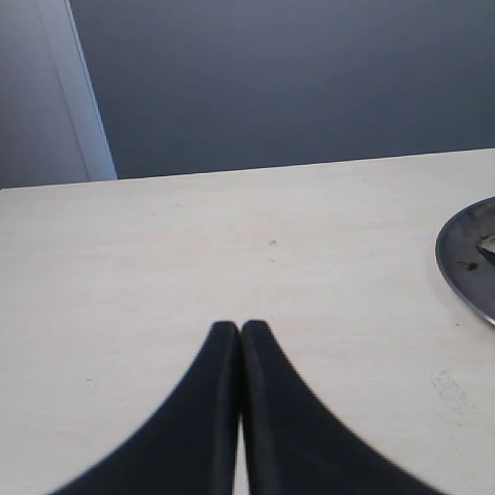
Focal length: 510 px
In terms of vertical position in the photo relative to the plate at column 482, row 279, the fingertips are further down.
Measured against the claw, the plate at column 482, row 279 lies right.
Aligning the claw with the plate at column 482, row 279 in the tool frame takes 0.208 meters to the right and 0.123 meters down.
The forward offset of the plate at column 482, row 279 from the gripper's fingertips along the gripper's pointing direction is 0.286 meters.
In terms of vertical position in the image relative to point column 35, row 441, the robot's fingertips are further up.
